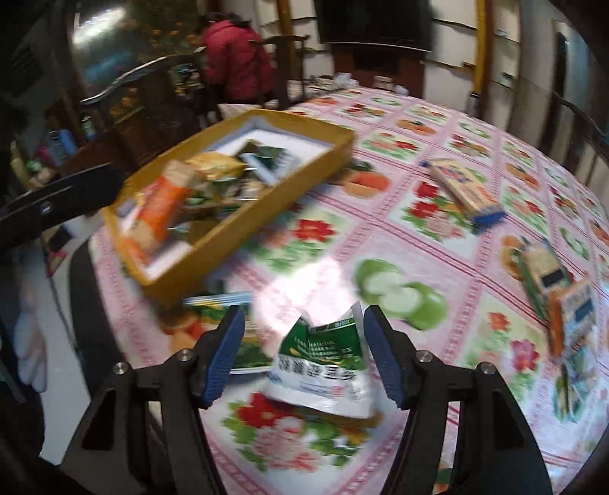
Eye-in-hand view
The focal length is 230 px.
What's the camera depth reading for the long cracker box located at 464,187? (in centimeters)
about 22.2 cm

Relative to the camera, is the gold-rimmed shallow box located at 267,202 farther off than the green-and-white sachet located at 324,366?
yes

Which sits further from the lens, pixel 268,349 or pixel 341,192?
pixel 341,192

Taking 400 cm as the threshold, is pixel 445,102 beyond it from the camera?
no

